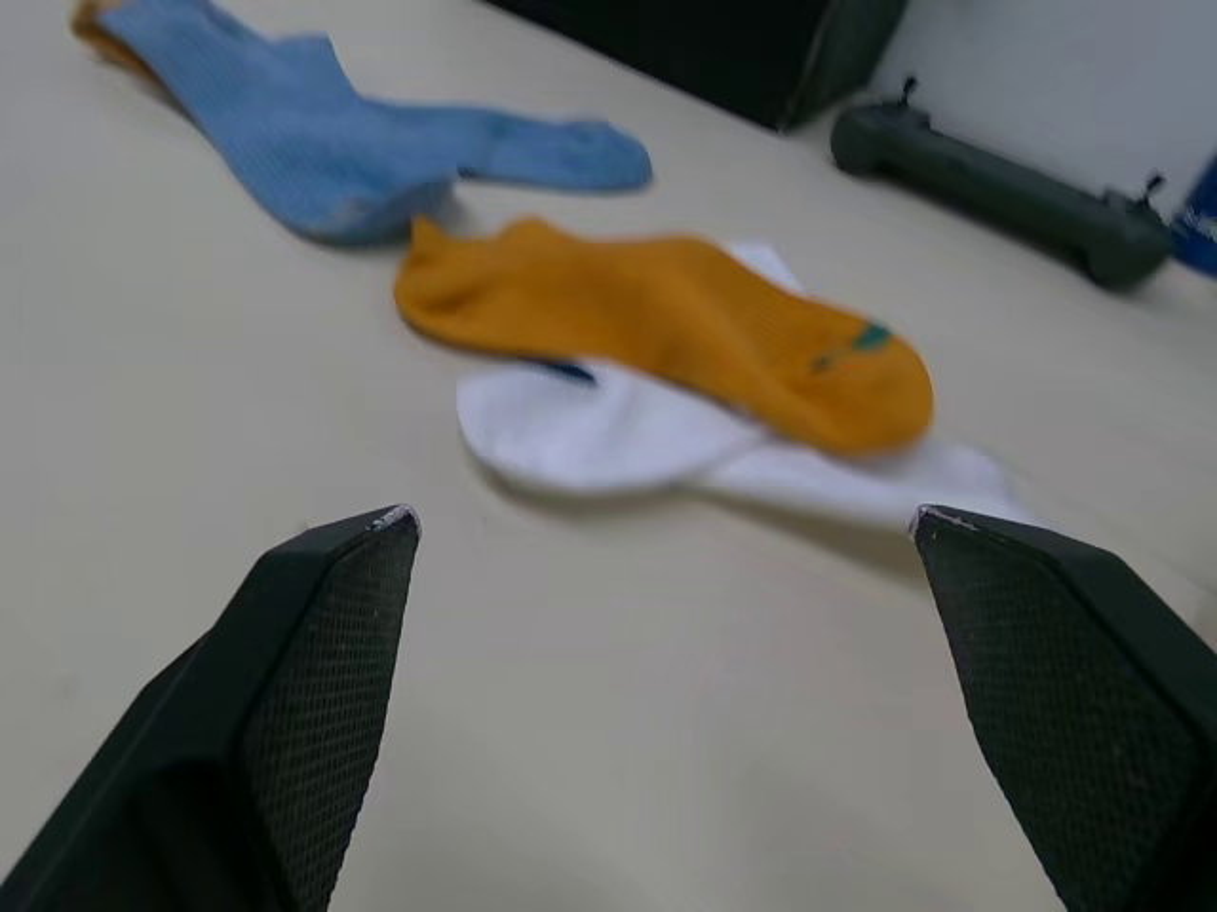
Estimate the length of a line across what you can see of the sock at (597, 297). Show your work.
True size ≈ 20.5 cm
Edge pixels: (413, 245), (930, 393)
Size in pixels = √((930 - 413)² + (393 - 245)²) = 538 px
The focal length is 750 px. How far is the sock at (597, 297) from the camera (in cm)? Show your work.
Distance from the camera = focal length × true size / size in pixels = 750 × 20.5 / 538 = 28.6 cm
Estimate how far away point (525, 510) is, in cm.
22.7
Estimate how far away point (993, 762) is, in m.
0.083
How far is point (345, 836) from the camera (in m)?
0.076
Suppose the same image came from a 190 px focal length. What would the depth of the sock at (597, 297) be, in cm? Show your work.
Distance from the camera = focal length × true size / size in pixels = 190 × 20.5 / 538 = 7.2 cm
